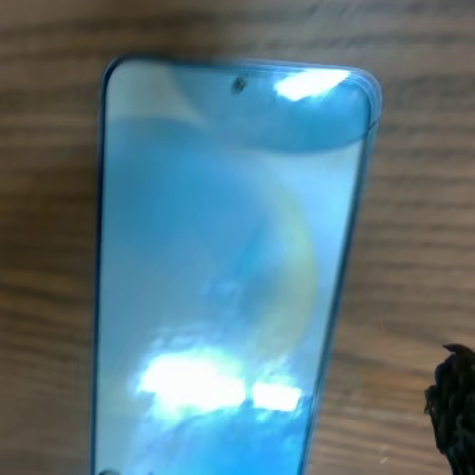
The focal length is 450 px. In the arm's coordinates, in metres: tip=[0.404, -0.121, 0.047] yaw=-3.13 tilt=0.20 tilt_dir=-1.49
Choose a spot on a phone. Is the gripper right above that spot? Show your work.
Phone: at (237, 140)
Spot straight below the gripper: (189, 296)
Gap right in the image ≈ 0.013 m
Gap up in the image ≈ 0.048 m
Image right, in the arm's axes = (cos(yaw), sin(yaw)) = (cos(-3.13), sin(-3.13)) = (-1.000, -0.012)
Image up, in the arm's axes = (-sin(yaw), cos(yaw)) = (0.012, -1.000)
Move = gap right × image right + gap up × image up = 0.013 × (-1.000, -0.012) + 0.048 × (0.012, -1.000) = (-0.012, -0.048) m
New position = tip + move = (0.404, -0.121) + (-0.012, -0.048) = (0.392, -0.169) m
Length of the move = √((-0.012)² + (-0.048)²) = 0.049 m
Lined up (within 0.02 m)? 0.049 ≥ 0.02, so no
